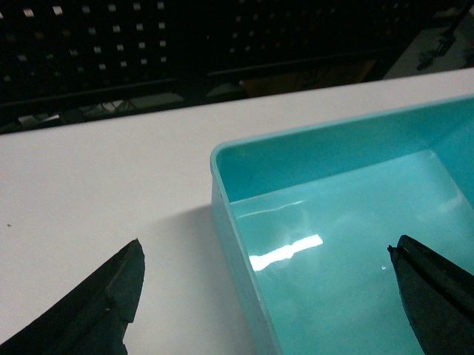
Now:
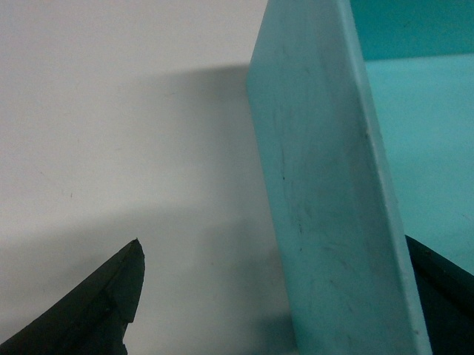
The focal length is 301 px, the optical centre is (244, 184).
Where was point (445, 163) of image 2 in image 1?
[346, 244]
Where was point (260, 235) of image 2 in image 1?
[237, 305]
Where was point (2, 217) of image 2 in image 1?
hidden
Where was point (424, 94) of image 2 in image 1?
[327, 204]
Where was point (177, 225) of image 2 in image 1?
[190, 306]
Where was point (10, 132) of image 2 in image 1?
[95, 265]
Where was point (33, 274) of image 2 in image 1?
hidden
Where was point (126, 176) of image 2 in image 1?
[159, 281]
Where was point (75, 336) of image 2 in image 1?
on the gripper
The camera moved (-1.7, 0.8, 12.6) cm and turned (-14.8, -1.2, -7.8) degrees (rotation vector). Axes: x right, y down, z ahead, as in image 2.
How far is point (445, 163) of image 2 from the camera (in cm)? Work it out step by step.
Same point in image 1: (346, 244)
Lens distortion: small
Without the rotation = (346, 244) rotated by (14.8, 1.2, 7.8) degrees = (347, 179)
Disparity in x = 347 - 445 = -98 px
Pixels from centre = 347 - 244 = 103 px
Depth = (focal length * move right - pixels from centre * move ahead) / disparity = (301 * (-1.7) - 103 * 12.6) / (-98) = (-511.7 - 1297.8) / (-98) = -1809.5 / (-98) = 18.5 cm
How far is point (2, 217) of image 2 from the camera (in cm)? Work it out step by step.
Same point in image 1: hidden, so can't triangulate
Depth by eye: about 12.9 cm
